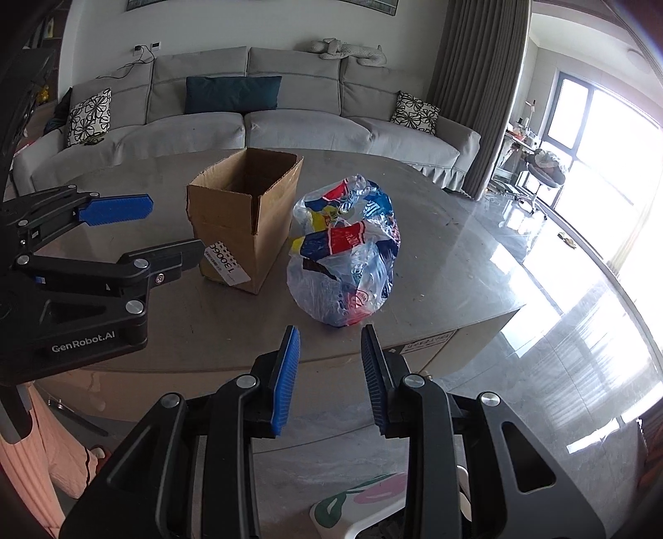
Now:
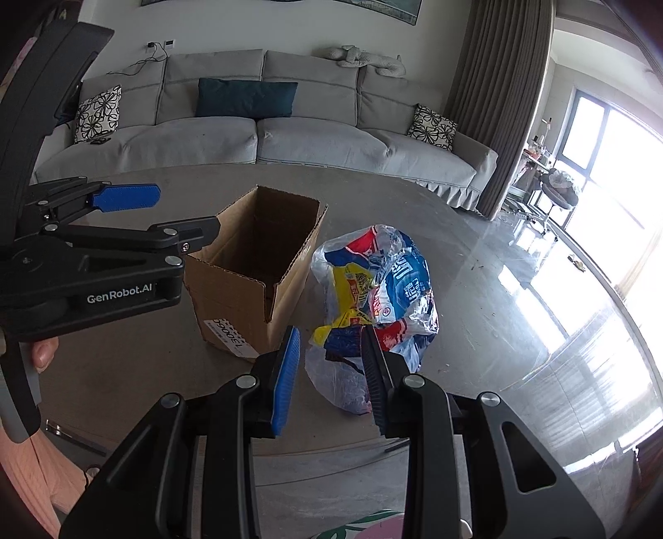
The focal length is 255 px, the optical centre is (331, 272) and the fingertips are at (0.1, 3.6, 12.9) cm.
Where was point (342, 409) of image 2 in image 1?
[322, 321]
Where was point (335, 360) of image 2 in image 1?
[311, 268]
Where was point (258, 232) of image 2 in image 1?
[247, 186]
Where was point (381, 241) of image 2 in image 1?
[351, 187]
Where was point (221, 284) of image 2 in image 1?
[215, 203]
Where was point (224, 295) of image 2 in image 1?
[219, 215]
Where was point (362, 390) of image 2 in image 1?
[336, 296]
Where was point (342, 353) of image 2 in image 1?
[315, 255]
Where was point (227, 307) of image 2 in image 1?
[221, 227]
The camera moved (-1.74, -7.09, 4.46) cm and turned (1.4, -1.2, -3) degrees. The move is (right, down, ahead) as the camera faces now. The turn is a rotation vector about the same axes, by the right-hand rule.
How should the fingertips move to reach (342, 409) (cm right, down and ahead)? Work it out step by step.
In image 1: (322, 321)
Lens distortion: too large to triangulate
Depth by eye ≈ 21.7 cm
Right of the camera ≈ 1.1 cm
Down from the camera ≈ 12.9 cm
From the fingertips = (right, down, depth) - fingertips = (1.1, 12.9, 21.7) - (0.1, 3.6, 12.9) = (1.0, 9.3, 8.8) cm
Between the fingers? no
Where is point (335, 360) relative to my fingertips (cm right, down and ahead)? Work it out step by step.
In image 1: (311, 268)
Lens distortion: small
Corrected for the turn = (311, 268) rotated by (-1.4, 1.2, 3) degrees = (316, 273)
Shift in y = 273 - 360 = -87 px
Pixels from centre = 273 - 272 = 1 px
Depth = (focal length · move down - pixels from centre · move ahead) / shift = (255 · (-7.09) - 1 · 4.46) / (-87) = (-1807.95 - 4.46) / (-87) = -1812.41 / (-87) = 20.8 cm
Right of the camera ≈ 0.3 cm
Down from the camera ≈ 7.4 cm
From the fingertips = (right, down, depth) - fingertips = (0.3, 7.4, 20.8) - (0.1, 3.6, 12.9) = (0.2, 3.8, 7.9) cm
Between the fingers? no
